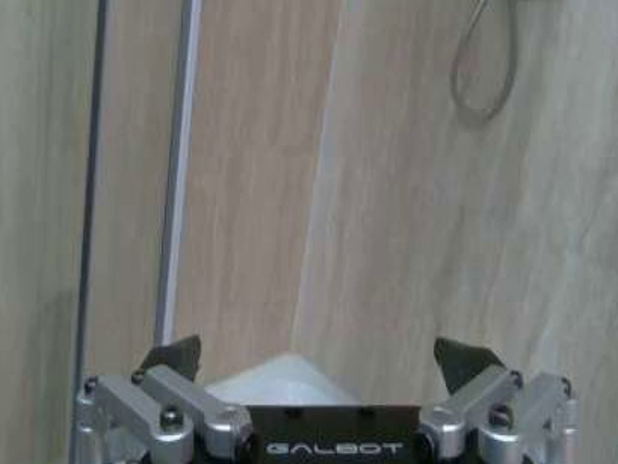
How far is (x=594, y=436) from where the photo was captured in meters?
0.959

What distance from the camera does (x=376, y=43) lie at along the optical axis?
117.7 centimetres

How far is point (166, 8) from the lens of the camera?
1.315 feet

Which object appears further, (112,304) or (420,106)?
(420,106)

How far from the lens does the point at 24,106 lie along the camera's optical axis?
693mm

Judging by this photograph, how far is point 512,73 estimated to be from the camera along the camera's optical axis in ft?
3.274

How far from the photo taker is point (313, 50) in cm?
122.7

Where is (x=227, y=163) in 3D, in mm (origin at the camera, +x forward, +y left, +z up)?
(1110, 184, 118)

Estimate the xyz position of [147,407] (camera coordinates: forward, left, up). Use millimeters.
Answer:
(139, 45, -37)

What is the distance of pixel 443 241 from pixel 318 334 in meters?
0.406

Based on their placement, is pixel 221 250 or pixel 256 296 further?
pixel 256 296

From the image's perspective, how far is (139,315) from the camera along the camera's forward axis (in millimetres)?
454

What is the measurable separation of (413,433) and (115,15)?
0.381 m

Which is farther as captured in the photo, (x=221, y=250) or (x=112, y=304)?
(x=221, y=250)

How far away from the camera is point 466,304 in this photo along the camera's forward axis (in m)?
1.094

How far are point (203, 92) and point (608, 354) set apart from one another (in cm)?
86.8

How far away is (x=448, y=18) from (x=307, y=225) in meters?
0.534

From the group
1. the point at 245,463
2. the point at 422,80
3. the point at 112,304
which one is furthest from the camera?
the point at 422,80

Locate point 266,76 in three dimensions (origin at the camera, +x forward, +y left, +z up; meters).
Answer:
(1.131, 0.097, 0.274)

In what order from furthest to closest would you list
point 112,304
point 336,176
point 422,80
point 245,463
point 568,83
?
point 336,176, point 422,80, point 568,83, point 112,304, point 245,463

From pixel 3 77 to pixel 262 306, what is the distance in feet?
2.563

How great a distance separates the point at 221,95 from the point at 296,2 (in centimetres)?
26.5

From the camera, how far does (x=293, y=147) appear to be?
49.49 inches
